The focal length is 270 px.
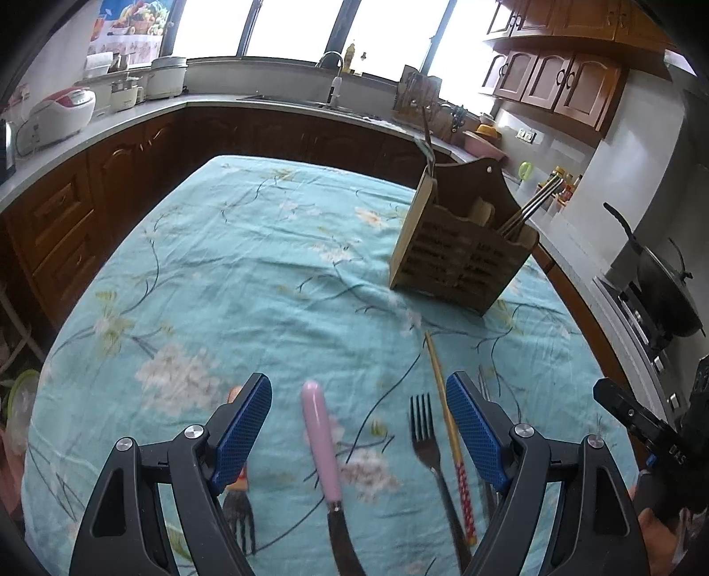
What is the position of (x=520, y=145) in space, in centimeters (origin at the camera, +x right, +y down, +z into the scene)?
(108.9, -106.2, 137.2)

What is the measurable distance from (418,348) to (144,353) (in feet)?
0.864

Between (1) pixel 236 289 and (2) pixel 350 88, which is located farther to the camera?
(2) pixel 350 88

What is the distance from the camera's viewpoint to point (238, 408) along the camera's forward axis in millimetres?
85

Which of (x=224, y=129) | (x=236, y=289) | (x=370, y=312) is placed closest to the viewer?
(x=236, y=289)

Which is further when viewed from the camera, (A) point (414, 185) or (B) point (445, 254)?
(A) point (414, 185)

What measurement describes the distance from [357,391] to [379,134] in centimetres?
131.1

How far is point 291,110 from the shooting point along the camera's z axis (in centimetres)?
103.8

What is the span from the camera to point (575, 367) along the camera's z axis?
33.5 cm

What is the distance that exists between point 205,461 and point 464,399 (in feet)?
0.305

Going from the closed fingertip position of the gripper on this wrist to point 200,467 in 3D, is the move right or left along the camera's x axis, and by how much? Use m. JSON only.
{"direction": "left", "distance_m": 0.043}

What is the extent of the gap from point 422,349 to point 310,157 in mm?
1283

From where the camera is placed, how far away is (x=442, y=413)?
226 mm

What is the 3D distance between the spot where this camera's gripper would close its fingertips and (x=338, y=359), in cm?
11.1

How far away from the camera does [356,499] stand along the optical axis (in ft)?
0.518

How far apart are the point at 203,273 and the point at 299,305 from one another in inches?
4.48

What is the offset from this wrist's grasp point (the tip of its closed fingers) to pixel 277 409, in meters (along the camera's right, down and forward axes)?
(-0.062, 0.046, 0.060)

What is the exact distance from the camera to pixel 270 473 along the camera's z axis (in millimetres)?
155

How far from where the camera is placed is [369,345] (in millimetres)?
259

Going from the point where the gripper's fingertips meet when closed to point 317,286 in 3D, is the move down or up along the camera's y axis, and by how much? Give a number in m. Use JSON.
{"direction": "up", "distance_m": 0.053}

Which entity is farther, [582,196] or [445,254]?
[582,196]

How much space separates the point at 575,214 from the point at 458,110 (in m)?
1.073

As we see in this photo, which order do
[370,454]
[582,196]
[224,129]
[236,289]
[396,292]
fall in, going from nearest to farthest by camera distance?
[370,454]
[236,289]
[396,292]
[582,196]
[224,129]

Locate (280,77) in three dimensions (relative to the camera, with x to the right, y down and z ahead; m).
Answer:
(-0.523, -1.500, 1.295)

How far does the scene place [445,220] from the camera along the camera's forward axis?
0.868 ft

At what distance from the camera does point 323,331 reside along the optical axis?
0.840ft

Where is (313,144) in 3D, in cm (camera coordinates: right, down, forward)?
(-22.4, -79.1, 118.5)
